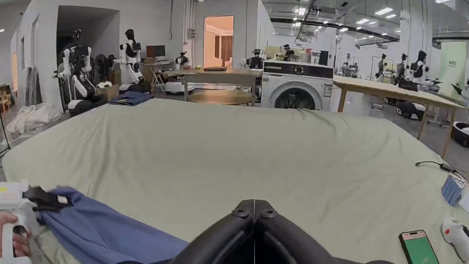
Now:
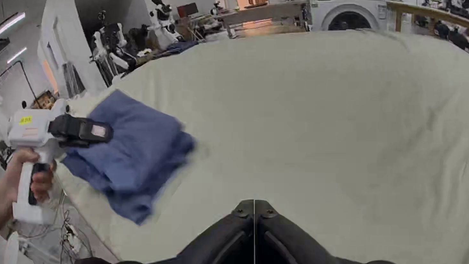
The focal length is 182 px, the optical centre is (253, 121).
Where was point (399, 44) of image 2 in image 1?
[331, 127]
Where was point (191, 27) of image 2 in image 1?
[154, 70]
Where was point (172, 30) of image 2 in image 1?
[136, 69]
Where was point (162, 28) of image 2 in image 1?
[127, 64]
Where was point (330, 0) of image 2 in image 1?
[280, 76]
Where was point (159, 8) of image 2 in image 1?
[130, 44]
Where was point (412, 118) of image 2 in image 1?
[305, 212]
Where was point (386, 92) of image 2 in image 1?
[291, 186]
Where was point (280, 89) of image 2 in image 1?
[203, 175]
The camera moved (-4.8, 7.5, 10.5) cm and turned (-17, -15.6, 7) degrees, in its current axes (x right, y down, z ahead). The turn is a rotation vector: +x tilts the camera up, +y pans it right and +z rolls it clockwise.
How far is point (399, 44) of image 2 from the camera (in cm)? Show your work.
Same point in image 1: (331, 127)
Lens distortion: too large to triangulate
Depth ~ 53.5 cm
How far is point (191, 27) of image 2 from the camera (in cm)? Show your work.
Same point in image 1: (154, 70)
Lens distortion: too large to triangulate
Depth ~ 402.3 cm
